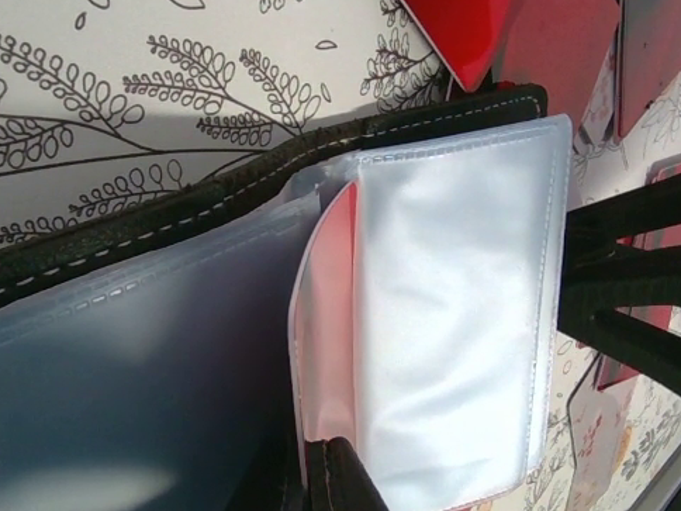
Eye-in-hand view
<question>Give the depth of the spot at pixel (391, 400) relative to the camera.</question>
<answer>13.7 cm</answer>
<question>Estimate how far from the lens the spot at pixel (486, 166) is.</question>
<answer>12.5 cm</answer>
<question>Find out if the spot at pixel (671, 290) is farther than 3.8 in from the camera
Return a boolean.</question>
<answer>true</answer>
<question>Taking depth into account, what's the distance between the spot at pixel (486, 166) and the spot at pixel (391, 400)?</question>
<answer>5.5 cm</answer>
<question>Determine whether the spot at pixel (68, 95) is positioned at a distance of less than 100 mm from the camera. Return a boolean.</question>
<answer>true</answer>
